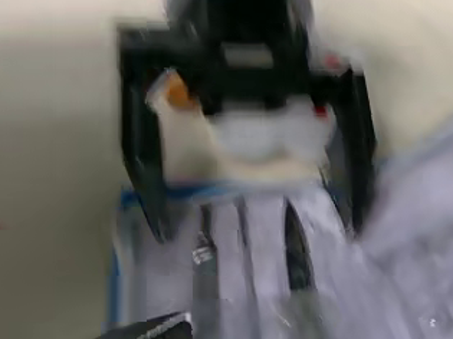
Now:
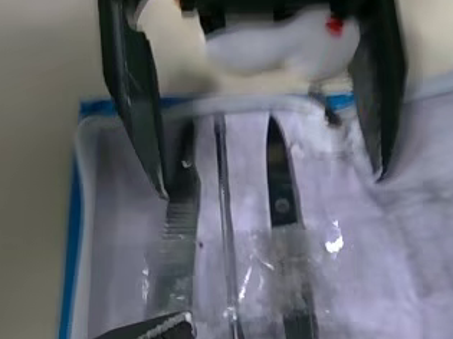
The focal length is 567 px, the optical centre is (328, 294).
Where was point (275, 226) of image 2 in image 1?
[292, 291]
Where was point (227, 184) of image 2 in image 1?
[250, 258]
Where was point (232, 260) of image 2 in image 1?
[256, 322]
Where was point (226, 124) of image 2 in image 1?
[248, 209]
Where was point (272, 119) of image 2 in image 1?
[289, 206]
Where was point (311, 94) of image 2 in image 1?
[320, 183]
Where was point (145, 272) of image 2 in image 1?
hidden
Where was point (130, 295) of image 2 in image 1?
out of view
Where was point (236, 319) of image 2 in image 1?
out of view
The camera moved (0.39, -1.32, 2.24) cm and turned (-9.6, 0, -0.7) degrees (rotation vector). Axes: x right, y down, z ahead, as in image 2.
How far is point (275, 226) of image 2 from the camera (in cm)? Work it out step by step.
Same point in image 1: (292, 291)
Lens distortion: small
With the camera's turn undone = (292, 291) rotated by (9.6, 0, 0.7) degrees = (292, 195)
Disparity in y = 195 - 226 = -31 px
Pixels from centre = 195 - 294 = -99 px
Depth = (focal length * move down - pixels from centre * move ahead) / disparity = (567 * (-1.32) - (-99) * 2.24) / (-31) = (-748.44 - (-221.76)) / (-31) = -526.68 / (-31) = 17.0 cm
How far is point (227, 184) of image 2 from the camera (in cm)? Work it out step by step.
Same point in image 1: (250, 258)
Lens distortion: small
With the camera's turn undone = (250, 258) rotated by (9.6, 0, 0.7) degrees = (249, 160)
Disparity in y = 160 - 184 = -24 px
Pixels from centre = 160 - 294 = -134 px
Depth = (focal length * move down - pixels from centre * move ahead) / disparity = (567 * (-1.32) - (-134) * 2.24) / (-24) = (-748.44 - (-300.16)) / (-24) = -448.28 / (-24) = 18.7 cm
